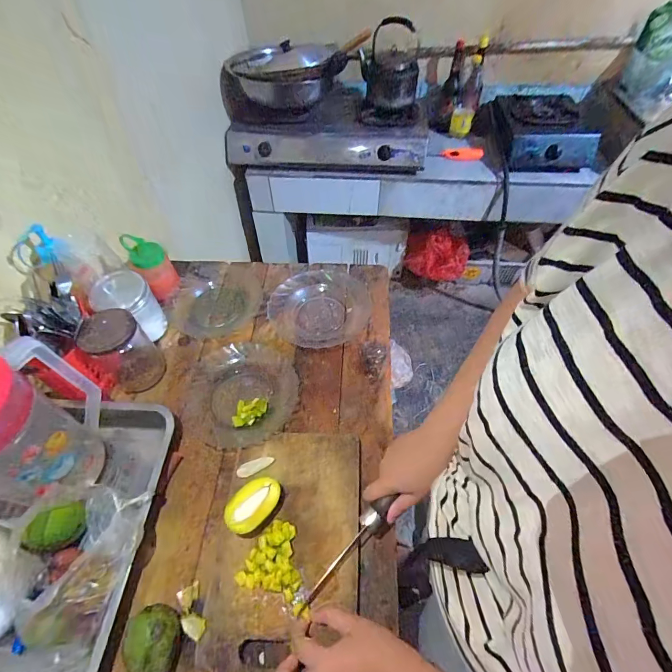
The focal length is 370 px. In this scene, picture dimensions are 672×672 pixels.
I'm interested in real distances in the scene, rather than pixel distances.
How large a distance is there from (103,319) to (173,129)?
2.927ft

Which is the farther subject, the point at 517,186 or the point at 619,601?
the point at 517,186

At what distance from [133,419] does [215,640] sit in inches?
13.05

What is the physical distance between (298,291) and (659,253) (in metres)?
0.594

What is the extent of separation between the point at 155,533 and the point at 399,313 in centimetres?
137.4

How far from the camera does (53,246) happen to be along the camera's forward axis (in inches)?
23.02

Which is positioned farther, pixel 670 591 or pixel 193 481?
pixel 193 481

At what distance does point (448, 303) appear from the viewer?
1.738 metres

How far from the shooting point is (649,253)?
19.3 centimetres

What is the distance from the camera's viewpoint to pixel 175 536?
494 mm

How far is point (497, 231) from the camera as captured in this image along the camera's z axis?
5.164 ft

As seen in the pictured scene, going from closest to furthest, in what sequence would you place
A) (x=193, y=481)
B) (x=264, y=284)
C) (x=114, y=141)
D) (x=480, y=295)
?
(x=193, y=481) < (x=264, y=284) < (x=114, y=141) < (x=480, y=295)

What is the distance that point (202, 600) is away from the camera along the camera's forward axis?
44.0cm

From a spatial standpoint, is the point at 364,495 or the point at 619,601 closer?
the point at 619,601

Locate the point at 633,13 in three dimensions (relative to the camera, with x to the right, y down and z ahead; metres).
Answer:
(0.997, -1.082, 1.286)

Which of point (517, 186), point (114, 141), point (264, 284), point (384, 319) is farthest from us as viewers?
point (517, 186)

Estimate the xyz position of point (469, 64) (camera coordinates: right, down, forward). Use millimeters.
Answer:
(494, -1009, 1410)

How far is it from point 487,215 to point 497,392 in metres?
1.294

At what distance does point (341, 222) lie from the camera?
1611mm

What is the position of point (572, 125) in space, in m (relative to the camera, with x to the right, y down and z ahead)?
(0.873, -0.775, 1.403)

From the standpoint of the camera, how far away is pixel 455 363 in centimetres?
155.6

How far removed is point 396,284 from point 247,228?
0.736 meters

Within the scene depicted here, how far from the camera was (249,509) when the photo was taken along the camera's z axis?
0.470 m
